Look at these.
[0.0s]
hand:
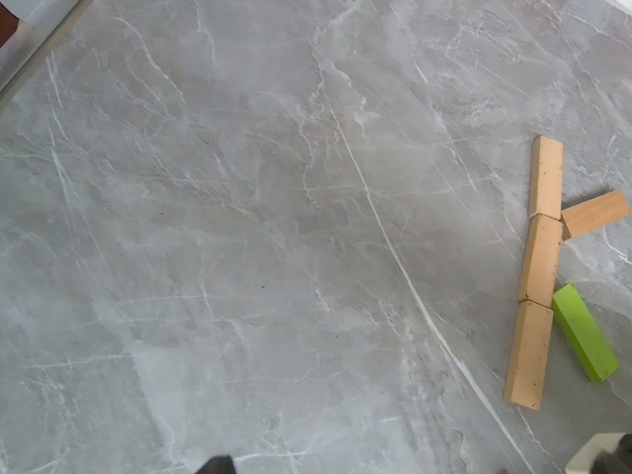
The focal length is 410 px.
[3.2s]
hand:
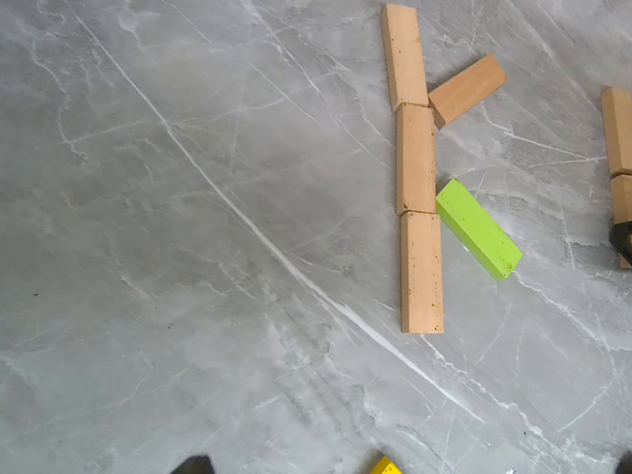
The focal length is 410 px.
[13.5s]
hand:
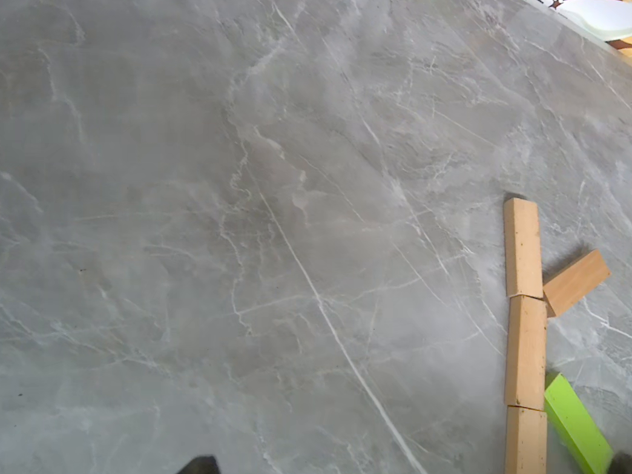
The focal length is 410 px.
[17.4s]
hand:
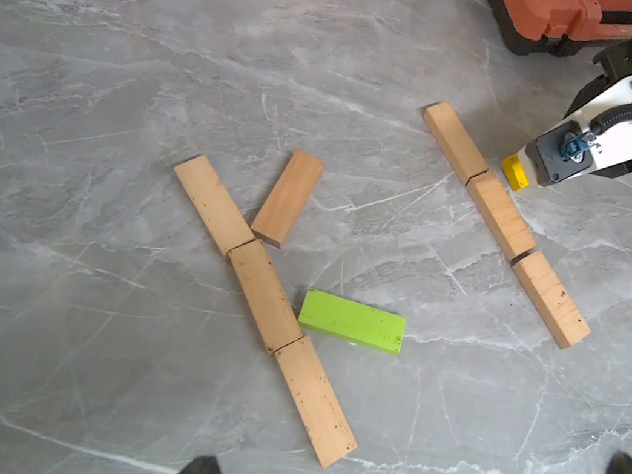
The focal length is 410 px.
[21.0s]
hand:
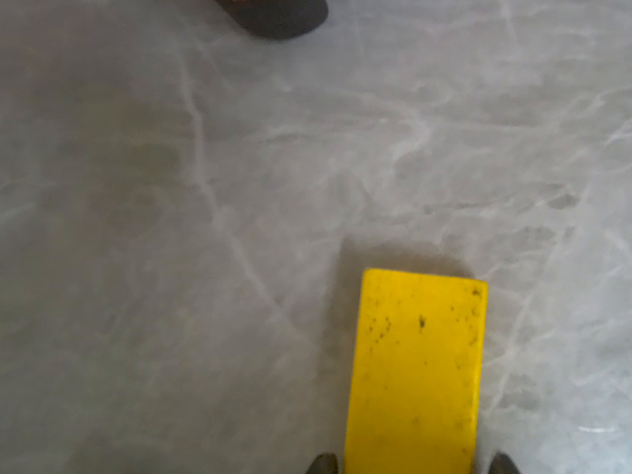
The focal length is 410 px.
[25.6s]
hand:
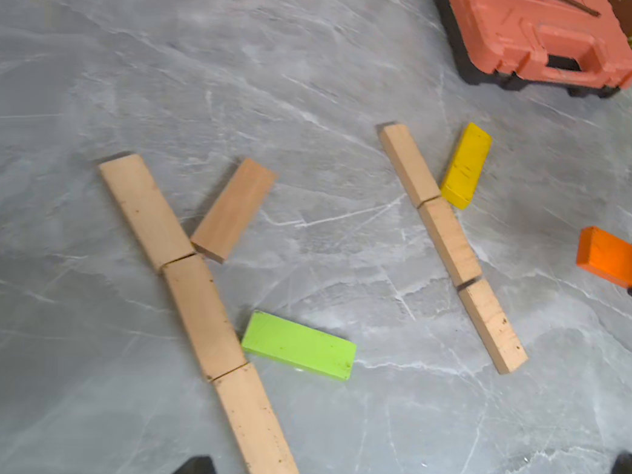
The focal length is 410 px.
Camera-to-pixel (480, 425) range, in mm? It's about 302 millimeters away.
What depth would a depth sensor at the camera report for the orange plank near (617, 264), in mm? Looks like 260 millimeters.
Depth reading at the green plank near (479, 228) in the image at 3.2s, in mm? Approximately 274 millimeters.
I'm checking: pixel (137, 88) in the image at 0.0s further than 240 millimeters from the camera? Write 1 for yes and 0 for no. 1
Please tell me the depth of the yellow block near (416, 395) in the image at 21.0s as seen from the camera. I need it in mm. 86 millimeters.
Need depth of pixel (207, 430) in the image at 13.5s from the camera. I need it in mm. About 239 millimeters from the camera.
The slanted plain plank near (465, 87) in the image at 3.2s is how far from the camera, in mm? Roughly 300 millimeters from the viewpoint.
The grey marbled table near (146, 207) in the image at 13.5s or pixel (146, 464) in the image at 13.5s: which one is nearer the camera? The nearer one is pixel (146, 464) in the image at 13.5s.
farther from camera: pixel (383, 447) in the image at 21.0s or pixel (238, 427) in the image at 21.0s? Pixel (238, 427) in the image at 21.0s is further away.
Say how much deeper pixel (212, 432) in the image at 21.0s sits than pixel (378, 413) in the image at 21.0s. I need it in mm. I'd say 29 millimeters.
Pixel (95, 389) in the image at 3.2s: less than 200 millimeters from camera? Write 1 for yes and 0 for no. 0
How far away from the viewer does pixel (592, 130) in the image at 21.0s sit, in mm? Roughly 97 millimeters from the viewpoint.
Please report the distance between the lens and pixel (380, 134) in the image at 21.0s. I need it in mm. It's roughly 113 millimeters from the lens.
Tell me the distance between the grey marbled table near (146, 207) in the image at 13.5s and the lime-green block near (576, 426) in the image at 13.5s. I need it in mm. About 319 millimeters.
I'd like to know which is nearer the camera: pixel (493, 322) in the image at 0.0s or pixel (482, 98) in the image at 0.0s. Pixel (493, 322) in the image at 0.0s is closer to the camera.
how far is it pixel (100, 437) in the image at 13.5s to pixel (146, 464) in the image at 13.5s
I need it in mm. About 25 millimeters apart.
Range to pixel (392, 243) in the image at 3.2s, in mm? 276 millimeters, roughly.
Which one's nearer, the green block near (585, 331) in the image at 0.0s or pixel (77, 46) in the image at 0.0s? It looks like the green block near (585, 331) in the image at 0.0s is nearer.
